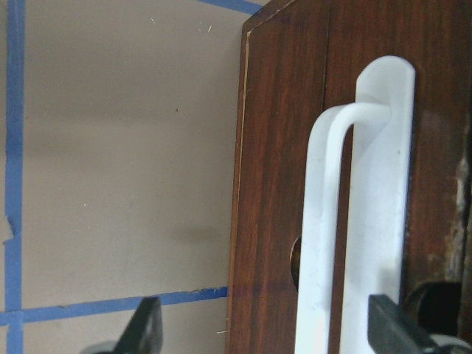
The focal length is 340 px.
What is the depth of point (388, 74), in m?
0.138
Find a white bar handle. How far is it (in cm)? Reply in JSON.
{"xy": [380, 112], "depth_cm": 13.5}
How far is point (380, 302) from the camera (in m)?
0.136
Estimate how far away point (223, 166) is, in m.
0.291
